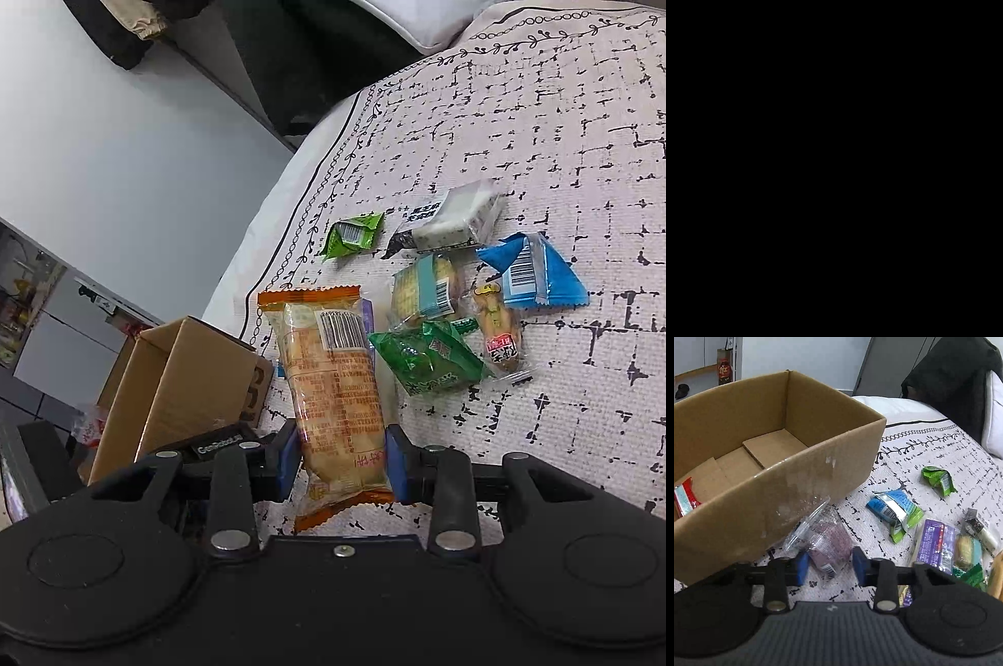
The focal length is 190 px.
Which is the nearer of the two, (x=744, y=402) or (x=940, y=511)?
(x=744, y=402)

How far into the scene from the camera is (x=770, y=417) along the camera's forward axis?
22.1 centimetres

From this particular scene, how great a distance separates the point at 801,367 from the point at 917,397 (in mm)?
898

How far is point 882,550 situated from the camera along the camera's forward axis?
17.8 cm

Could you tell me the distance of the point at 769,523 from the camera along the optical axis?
0.113 metres

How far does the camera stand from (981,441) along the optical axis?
394 mm

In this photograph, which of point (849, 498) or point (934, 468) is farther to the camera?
point (934, 468)

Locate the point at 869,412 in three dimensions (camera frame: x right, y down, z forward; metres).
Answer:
(0.028, -0.079, 0.153)

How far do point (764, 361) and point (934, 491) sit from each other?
3.830ft

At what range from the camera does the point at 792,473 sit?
100 mm

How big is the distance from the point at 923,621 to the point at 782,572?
0.065 m

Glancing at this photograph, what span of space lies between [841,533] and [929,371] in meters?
0.538

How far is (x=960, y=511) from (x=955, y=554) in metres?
0.088

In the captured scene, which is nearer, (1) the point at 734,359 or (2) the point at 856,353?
(1) the point at 734,359

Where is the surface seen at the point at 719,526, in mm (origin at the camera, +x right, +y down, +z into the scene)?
(-59, 12, 80)

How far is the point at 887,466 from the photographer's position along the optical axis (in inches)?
9.60

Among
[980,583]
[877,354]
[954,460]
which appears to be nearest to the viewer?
[980,583]

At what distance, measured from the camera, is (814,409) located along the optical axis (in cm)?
19.5

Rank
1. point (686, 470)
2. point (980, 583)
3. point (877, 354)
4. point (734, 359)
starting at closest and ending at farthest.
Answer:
point (980, 583) < point (686, 470) < point (734, 359) < point (877, 354)

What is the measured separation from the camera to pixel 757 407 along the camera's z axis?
0.637 feet

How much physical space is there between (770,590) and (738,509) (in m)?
0.043

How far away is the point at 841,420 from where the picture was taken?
178 mm

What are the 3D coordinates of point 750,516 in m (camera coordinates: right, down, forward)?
(-0.048, 0.008, 0.094)
